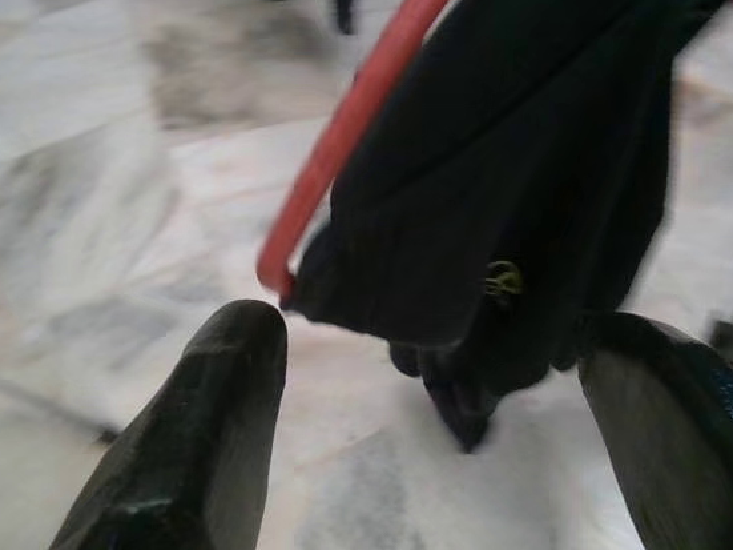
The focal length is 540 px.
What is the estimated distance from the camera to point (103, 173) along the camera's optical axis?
3.033 feet

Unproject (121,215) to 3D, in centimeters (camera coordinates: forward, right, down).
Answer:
(89.4, -39.7, -9.7)

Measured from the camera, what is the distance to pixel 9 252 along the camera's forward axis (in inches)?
34.94

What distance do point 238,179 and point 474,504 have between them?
60.5 cm

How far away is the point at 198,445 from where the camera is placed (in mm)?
61

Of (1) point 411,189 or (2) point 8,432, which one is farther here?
(2) point 8,432

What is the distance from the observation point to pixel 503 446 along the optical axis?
0.71 metres

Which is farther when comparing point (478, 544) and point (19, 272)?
point (19, 272)

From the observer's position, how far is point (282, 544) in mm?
689

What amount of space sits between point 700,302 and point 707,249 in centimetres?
9.1

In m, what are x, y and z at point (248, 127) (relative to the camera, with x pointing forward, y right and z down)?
(0.929, -0.200, -0.252)

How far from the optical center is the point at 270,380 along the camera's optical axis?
88 mm

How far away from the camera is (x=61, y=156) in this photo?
0.94 m

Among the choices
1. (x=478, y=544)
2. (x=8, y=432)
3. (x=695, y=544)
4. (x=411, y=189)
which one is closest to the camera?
(x=695, y=544)

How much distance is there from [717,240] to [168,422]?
0.95m

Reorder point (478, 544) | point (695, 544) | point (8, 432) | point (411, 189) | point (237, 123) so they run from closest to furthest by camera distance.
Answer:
1. point (695, 544)
2. point (411, 189)
3. point (478, 544)
4. point (8, 432)
5. point (237, 123)

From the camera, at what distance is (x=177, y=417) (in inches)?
2.52

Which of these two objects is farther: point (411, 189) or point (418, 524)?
point (418, 524)

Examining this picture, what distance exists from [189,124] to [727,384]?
0.98 meters

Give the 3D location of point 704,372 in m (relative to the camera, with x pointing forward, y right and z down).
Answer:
(0.069, 0.045, 0.013)

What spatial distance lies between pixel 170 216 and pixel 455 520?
62.3 centimetres

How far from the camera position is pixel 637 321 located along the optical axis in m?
0.09

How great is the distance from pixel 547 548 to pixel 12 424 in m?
0.76
